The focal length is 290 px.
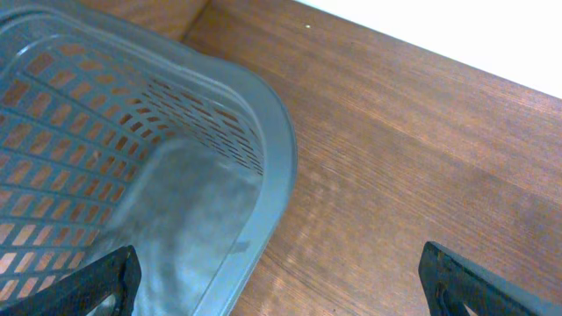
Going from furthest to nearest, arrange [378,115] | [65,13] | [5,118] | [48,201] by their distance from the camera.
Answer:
[378,115], [48,201], [5,118], [65,13]

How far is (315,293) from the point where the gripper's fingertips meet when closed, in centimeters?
34.6

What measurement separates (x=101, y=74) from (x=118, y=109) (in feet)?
0.22

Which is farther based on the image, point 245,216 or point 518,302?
point 245,216

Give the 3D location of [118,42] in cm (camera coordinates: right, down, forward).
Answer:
(-11.8, -8.3, 20.3)

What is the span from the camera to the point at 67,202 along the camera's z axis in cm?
37.8

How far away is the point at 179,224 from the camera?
1.464 feet

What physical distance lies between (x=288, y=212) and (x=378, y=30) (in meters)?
0.35

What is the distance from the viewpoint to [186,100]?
25.8cm

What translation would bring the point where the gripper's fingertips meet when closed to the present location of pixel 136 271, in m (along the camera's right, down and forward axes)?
(-0.049, 0.005, 0.001)

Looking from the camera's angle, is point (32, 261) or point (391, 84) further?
point (391, 84)

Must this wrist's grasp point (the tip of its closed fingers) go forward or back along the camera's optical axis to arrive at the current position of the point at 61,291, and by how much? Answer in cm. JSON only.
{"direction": "back", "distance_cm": 3.0}

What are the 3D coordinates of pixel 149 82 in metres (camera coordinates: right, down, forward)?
(-0.125, -0.072, 0.266)

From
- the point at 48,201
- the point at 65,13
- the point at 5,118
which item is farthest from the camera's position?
the point at 48,201

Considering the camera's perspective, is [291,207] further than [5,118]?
Yes

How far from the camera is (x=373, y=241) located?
406 mm

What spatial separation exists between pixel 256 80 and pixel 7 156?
0.29 metres

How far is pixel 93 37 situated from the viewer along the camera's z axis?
8.39 inches

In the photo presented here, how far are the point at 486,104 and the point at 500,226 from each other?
0.18m

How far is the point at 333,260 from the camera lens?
0.41 m

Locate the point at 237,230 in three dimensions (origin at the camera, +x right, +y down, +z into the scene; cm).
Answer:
(-6.8, 10.7, 42.7)

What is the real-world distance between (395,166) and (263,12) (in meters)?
0.38

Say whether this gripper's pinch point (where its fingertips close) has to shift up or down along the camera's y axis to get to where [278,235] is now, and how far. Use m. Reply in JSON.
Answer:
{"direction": "down", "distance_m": 0.082}

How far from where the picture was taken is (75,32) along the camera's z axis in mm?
222

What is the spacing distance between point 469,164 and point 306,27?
354 millimetres

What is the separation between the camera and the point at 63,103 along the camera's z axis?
31.1cm

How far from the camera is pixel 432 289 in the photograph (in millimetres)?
87
